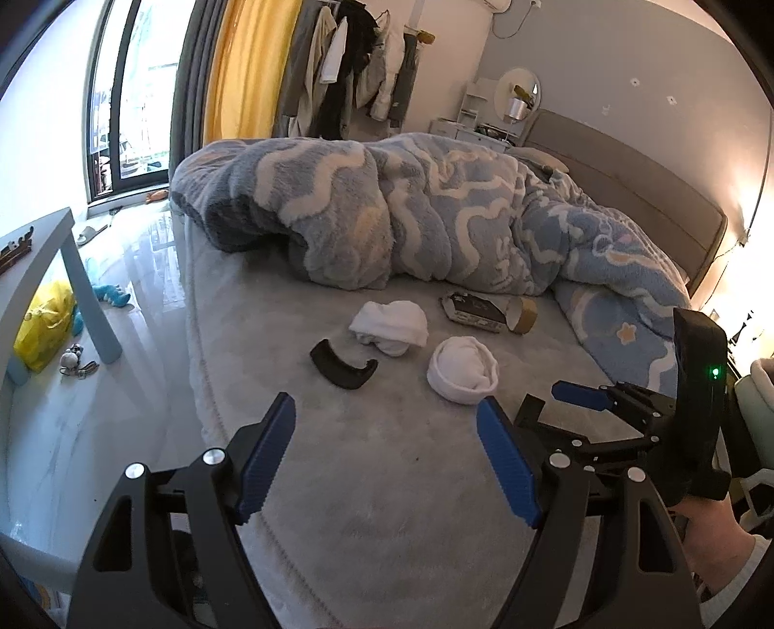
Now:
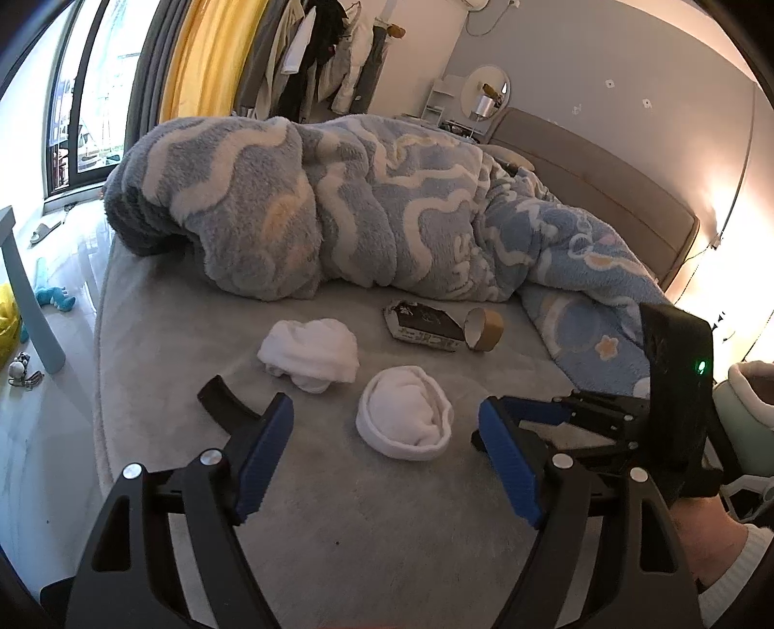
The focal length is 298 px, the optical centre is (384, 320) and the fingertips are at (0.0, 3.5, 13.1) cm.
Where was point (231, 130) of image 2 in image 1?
[325, 154]
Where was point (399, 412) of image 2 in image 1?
[461, 365]
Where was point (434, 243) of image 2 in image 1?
[481, 244]
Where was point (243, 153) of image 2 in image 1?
[337, 173]
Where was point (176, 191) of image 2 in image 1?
[286, 201]
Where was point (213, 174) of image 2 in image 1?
[316, 189]
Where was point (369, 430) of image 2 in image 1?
[439, 378]
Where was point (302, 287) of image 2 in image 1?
[377, 279]
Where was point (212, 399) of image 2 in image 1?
[320, 357]
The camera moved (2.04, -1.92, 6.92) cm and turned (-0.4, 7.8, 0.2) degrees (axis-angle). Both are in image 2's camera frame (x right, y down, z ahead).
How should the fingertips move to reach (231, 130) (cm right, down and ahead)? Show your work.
Same point in image 1: (325, 154)
Lens distortion: too large to triangulate
Estimated depth ≈ 15.6 cm
Right of the camera ≈ -10.7 cm
Down from the camera ≈ -13.3 cm
Offset = (right, down, depth) − fingertips = (-10.7, -13.3, 15.6) − (0.0, 3.5, 13.1) = (-10.7, -16.8, 2.5) cm
Would the fingertips close on that exact spot? no
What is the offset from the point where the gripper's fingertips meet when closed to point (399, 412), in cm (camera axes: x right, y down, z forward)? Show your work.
Same point in image 1: (461, 365)
Lens distortion: small
Corrected for the turn = (461, 365) rotated by (0.4, -7.8, -0.2) degrees = (419, 362)
Parallax in y = 362 − 412 = -50 px
Pixels from centre = 362 − 320 = 42 px
Depth = (focal length × move down − pixels from centre × move ahead) / parallax = (298 × (-1.92) − 42 × 6.92) / (-50) = (-572.16 − 290.64) / (-50) = -862.8 / (-50) = 17.3 cm
Right of the camera ≈ 0.9 cm
Down from the camera ≈ 5.5 cm
Offset = (right, down, depth) − fingertips = (0.9, 5.5, 17.3) − (0.0, 3.5, 13.1) = (0.9, 2.0, 4.2) cm
Would the fingertips close on that exact spot? no
